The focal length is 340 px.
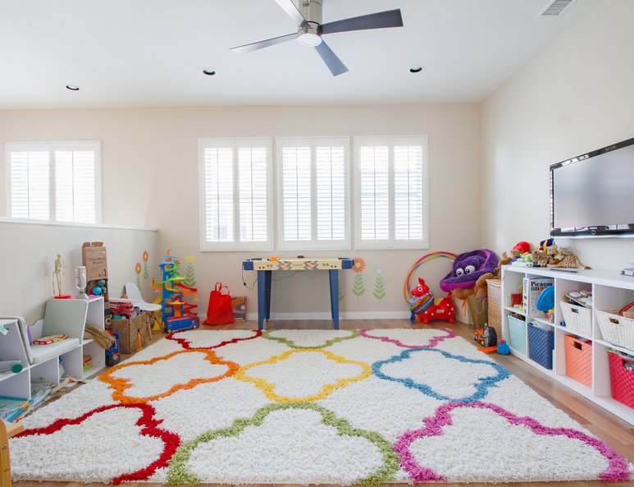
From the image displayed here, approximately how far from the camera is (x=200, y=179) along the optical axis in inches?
170

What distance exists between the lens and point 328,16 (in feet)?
8.71

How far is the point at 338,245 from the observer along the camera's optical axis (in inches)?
168

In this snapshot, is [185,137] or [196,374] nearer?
[196,374]

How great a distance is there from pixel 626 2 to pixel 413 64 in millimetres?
1543

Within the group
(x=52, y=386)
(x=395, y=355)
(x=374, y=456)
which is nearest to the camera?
(x=374, y=456)

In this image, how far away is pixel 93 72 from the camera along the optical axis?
3.41 meters

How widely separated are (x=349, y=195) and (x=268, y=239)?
1.14 meters

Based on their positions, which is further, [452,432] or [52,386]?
[52,386]

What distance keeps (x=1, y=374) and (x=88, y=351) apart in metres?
0.85

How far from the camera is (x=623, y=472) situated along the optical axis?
138 cm

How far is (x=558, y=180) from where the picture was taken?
2805 millimetres

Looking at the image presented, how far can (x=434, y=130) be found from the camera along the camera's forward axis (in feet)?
14.0

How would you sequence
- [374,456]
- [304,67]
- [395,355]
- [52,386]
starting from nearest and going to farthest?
[374,456], [52,386], [395,355], [304,67]

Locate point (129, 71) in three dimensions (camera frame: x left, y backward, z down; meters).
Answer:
(1.84, -3.39, -1.70)

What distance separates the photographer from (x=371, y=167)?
14.0ft

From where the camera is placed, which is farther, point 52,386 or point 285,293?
point 285,293

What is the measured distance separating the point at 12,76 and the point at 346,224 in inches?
150

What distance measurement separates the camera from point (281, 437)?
167 cm

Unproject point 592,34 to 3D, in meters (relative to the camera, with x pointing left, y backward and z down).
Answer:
(-1.99, -2.49, -1.51)

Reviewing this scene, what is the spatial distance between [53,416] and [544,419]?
104 inches

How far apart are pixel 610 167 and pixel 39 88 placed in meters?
5.29

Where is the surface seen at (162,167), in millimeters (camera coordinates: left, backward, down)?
(1946, -4344, -952)
